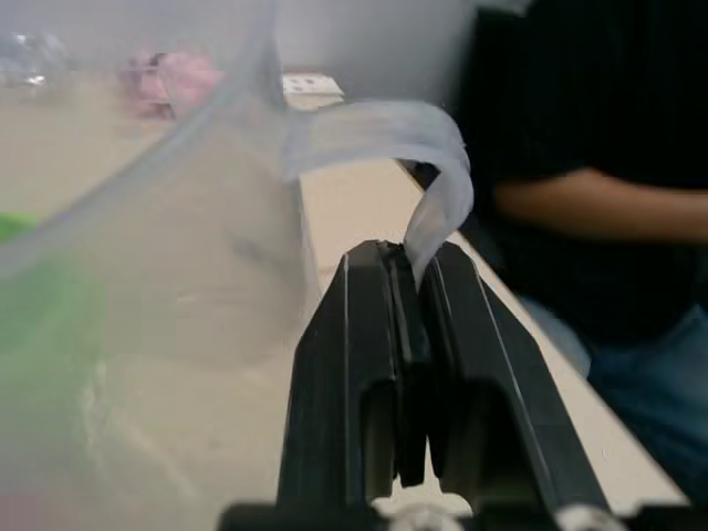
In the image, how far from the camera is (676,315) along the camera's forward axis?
0.748 m

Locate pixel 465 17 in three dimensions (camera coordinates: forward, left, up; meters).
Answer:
(0.793, -0.202, 0.454)

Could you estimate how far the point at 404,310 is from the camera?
6.5 cm

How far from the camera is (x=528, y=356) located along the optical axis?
62 mm

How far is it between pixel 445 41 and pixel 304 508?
89.0 centimetres

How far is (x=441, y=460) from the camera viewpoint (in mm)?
64

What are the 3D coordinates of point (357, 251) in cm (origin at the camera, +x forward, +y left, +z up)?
(7.7, 0.0, 0.2)

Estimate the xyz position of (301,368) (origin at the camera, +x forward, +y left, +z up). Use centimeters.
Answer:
(6.1, 0.8, -1.5)

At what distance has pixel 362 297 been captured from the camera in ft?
0.219

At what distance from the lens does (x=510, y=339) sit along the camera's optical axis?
2.49 inches

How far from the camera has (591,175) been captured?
1.996ft

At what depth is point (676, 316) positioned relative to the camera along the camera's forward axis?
0.749 metres

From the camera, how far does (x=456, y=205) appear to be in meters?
0.072
